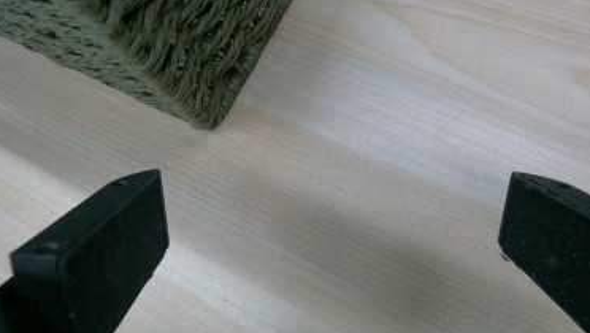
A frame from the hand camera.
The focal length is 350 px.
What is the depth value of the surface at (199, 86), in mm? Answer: The picture puts the surface at (199, 86) at a depth of 129 mm.
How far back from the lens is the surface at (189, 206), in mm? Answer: The distance from the camera to the surface at (189, 206) is 148 mm.
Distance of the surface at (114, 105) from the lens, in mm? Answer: From where the picture was taken, the surface at (114, 105) is about 168 mm away.
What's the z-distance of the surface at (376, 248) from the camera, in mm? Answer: In camera coordinates, the surface at (376, 248) has a depth of 131 mm.
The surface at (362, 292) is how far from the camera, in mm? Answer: The camera is separated from the surface at (362, 292) by 128 mm.
